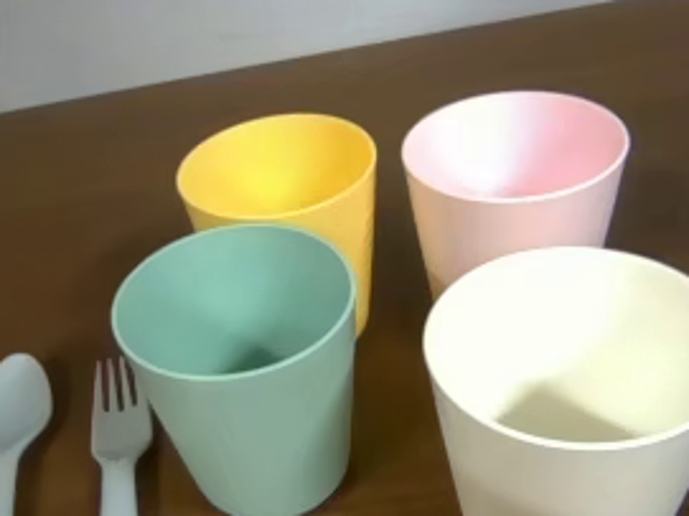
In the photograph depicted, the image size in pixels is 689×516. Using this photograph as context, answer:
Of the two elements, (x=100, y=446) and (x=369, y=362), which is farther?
(x=369, y=362)

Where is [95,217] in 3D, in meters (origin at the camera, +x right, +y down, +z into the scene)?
(-0.146, -0.024, 0.470)

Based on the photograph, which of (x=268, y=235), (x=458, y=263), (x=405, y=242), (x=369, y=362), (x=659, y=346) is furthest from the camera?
(x=405, y=242)

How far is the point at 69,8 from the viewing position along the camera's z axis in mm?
580

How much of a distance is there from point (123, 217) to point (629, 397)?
0.989 feet

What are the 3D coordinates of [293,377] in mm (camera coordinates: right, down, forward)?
(-15, 34, 235)

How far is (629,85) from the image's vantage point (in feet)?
1.684

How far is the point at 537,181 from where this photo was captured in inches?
13.65

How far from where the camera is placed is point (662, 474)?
0.684 ft

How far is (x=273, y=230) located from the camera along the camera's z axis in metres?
0.284

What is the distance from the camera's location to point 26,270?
0.435m

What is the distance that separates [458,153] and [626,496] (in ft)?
0.535

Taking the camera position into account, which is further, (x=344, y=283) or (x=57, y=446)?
(x=57, y=446)

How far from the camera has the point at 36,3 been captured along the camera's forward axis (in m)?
0.576

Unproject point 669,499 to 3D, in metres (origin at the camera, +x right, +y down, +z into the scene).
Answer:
(0.083, 0.063, 0.224)

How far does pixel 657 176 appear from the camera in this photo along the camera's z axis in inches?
17.10

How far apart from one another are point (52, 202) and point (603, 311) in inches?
13.88

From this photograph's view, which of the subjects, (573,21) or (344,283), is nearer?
(344,283)

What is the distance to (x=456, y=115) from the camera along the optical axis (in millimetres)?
332

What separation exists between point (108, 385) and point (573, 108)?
0.722ft

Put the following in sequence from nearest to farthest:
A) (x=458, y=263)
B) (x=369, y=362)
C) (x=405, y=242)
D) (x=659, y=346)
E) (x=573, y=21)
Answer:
(x=659, y=346)
(x=458, y=263)
(x=369, y=362)
(x=405, y=242)
(x=573, y=21)

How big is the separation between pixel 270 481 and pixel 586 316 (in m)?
0.112

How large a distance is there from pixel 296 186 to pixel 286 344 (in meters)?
0.076
